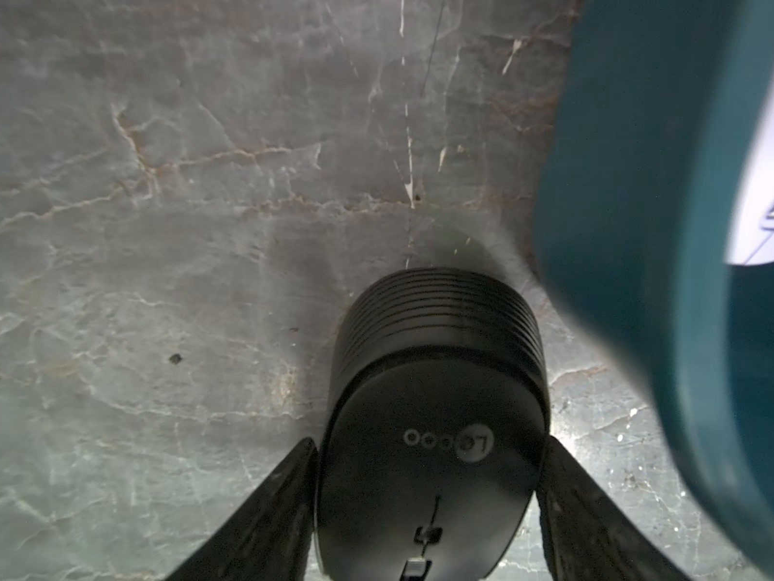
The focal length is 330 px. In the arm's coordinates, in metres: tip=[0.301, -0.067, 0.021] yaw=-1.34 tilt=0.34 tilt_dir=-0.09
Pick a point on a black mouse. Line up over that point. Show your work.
Black mouse: at (403, 531)
Where the gripper would land: (426, 461)
Error right in the image ~ -0.007 m
Error up in the image ~ -0.005 m
Image right, in the arm's axes = (cos(yaw), sin(yaw)) = (cos(-1.34), sin(-1.34)) = (0.229, -0.973)
Image up, in the arm's axes = (-sin(yaw), cos(yaw)) = (0.973, 0.229)
Move = error right * image right + error up * image up = -0.007 * (0.229, -0.973) + (-0.005) * (0.973, 0.229) = (-0.006, 0.006) m
Goal = tip + move = (0.301, -0.067) + (-0.006, 0.006) = (0.295, -0.061) m
Length of the move = sqrt((-0.006)**2 + 0.006**2) = 0.008 m
Lined up already (within 0.02 m)? 0.008 < 0.02, so yes
